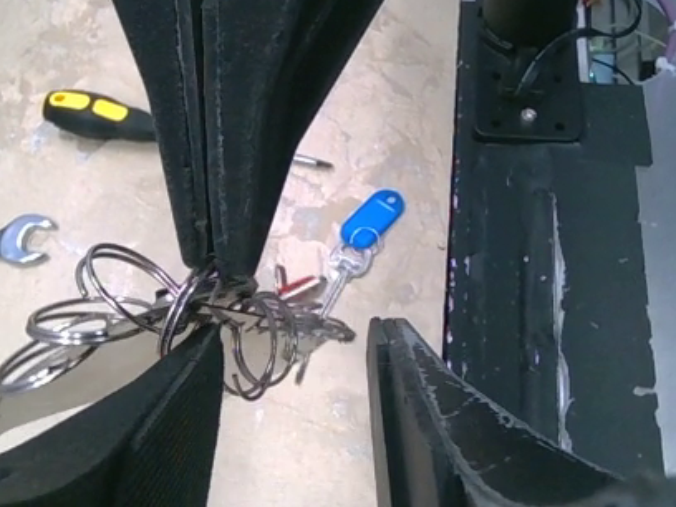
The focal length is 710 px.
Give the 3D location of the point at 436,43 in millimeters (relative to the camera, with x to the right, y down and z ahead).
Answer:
(72, -152, 509)

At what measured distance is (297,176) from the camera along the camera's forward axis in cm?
46.4

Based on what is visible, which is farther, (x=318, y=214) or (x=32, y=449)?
(x=318, y=214)

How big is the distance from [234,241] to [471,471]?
0.214 ft

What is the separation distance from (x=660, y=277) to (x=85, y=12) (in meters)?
0.455

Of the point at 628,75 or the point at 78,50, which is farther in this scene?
the point at 78,50

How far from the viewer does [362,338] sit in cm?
41.0

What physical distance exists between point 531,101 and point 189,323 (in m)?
0.383

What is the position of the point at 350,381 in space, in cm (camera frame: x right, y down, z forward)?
(0.7, 7.1, 39.9)

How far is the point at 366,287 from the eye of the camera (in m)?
0.425

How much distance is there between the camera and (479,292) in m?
0.416

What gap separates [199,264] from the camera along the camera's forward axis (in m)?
0.131

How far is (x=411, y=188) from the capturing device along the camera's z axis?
455 mm

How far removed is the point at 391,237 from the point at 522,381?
4.54 inches

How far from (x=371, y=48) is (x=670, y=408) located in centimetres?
30.5

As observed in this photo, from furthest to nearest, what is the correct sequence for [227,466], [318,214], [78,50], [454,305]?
[78,50]
[318,214]
[454,305]
[227,466]

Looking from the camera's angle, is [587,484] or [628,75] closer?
[587,484]

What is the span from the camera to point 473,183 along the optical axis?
0.450 meters

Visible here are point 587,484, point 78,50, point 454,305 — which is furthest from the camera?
point 78,50

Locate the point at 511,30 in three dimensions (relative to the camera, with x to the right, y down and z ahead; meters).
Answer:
(0.114, -0.147, 0.460)

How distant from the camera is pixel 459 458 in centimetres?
7.9

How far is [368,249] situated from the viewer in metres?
0.436

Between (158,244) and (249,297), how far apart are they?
321 mm
